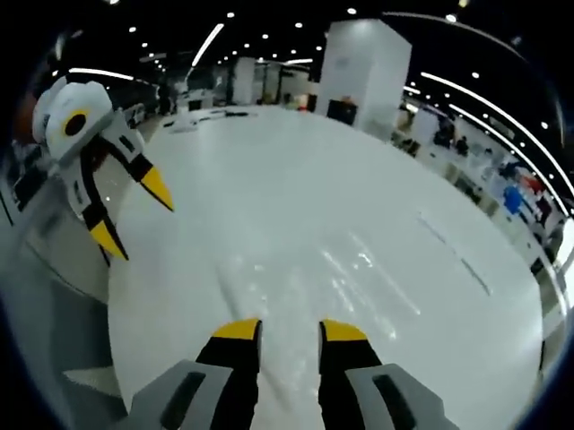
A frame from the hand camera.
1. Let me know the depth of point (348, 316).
I'd say 187 millimeters.
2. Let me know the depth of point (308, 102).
I'd say 2455 millimeters.
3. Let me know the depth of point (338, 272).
I'd say 232 millimeters.
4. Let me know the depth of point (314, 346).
I'd say 160 millimeters.
